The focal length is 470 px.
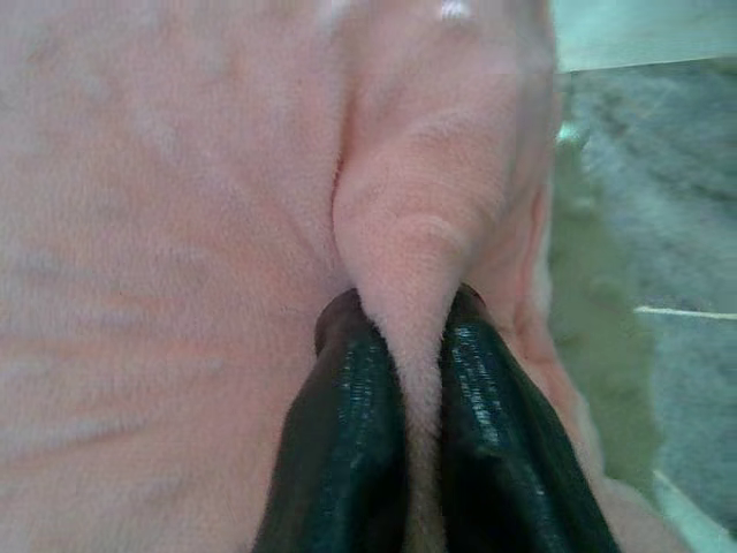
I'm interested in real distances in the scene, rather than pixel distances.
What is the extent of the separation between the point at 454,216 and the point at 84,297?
8.2cm

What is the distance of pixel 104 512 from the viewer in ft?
0.292

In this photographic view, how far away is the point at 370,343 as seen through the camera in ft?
0.216

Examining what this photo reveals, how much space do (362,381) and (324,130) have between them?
6.5cm

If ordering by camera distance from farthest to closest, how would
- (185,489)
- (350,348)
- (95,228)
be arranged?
1. (95,228)
2. (185,489)
3. (350,348)

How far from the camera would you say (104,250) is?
0.105m

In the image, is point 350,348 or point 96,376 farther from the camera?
point 96,376

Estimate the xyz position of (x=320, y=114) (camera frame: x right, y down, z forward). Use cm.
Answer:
(-1.2, -3.6, 10.7)

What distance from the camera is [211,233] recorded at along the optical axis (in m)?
0.104

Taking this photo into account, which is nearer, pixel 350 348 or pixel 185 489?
pixel 350 348

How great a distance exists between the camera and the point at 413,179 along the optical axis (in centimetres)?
8.6

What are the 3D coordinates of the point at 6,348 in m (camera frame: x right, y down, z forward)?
(-0.077, 0.016, 0.098)

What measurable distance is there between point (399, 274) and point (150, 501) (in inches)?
2.51

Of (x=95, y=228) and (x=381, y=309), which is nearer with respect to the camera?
(x=381, y=309)

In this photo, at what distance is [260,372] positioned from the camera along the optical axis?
9.7 centimetres

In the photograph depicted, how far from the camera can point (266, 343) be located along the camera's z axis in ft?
0.322

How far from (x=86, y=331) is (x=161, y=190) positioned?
0.114ft

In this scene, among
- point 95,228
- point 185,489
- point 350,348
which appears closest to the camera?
point 350,348

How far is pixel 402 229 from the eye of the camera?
0.251ft

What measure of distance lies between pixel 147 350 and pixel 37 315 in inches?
1.23

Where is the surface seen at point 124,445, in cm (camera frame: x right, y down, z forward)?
(-4.9, 3.4, 9.2)

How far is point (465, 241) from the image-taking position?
0.079 m
